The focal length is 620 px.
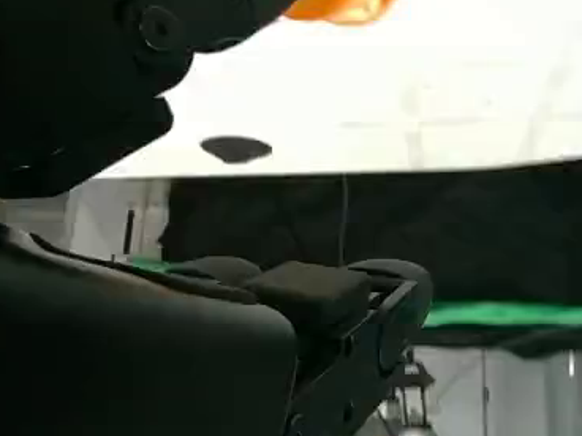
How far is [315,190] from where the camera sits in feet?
2.83

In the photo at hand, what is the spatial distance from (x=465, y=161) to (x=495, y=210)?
0.32m

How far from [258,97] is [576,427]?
1.64m

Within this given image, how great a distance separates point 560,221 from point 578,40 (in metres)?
0.53

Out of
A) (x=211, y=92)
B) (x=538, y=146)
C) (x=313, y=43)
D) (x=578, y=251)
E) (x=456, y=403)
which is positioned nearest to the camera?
(x=313, y=43)

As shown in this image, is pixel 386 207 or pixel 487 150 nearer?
pixel 487 150

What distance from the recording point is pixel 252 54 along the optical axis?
335mm

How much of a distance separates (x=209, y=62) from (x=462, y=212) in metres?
0.55

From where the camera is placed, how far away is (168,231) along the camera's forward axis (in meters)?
0.90

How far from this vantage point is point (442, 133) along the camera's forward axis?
0.45m

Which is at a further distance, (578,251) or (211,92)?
(578,251)

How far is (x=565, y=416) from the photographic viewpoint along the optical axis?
1691 mm

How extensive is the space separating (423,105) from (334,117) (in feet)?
0.20

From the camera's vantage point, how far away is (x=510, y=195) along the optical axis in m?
0.81

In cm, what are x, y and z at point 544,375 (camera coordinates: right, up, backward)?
(72.2, -44.7, -176.6)

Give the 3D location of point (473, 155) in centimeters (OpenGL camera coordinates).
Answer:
(14.7, 5.1, -49.2)

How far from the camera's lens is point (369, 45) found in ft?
1.05

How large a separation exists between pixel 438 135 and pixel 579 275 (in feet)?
1.44

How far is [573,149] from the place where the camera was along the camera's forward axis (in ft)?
1.54

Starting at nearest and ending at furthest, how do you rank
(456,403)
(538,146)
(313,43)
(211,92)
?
1. (313,43)
2. (211,92)
3. (538,146)
4. (456,403)

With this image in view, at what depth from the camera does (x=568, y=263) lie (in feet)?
2.57

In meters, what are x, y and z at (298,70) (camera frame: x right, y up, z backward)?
(0.004, 0.086, -0.353)

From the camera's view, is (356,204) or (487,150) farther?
(356,204)
